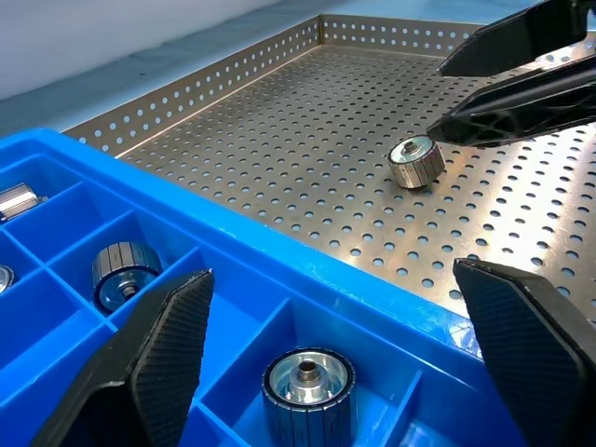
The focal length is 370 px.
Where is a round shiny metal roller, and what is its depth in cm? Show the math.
Pixel: (416, 162)
Edge pixels: (392, 171), (441, 153)
Span in the image = √((441 − 392)² + (171 − 153)²) = 52 px
True span ≈ 3.7 cm
Distance from the camera = focal length × true span / span in the image = 370 × 3.7 / 52 = 26.3 cm
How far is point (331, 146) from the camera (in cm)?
32.9
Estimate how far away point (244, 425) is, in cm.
14.8
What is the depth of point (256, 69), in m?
0.46
